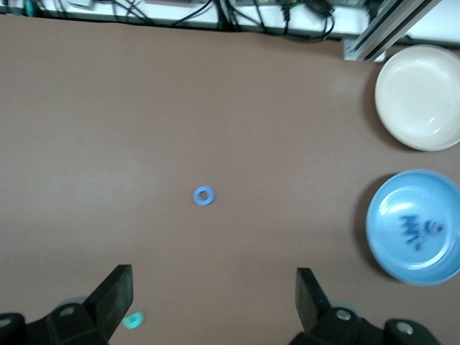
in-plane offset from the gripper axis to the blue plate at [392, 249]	right by 11.6 inches and down by 3.8 inches
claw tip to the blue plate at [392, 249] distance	17.6 inches
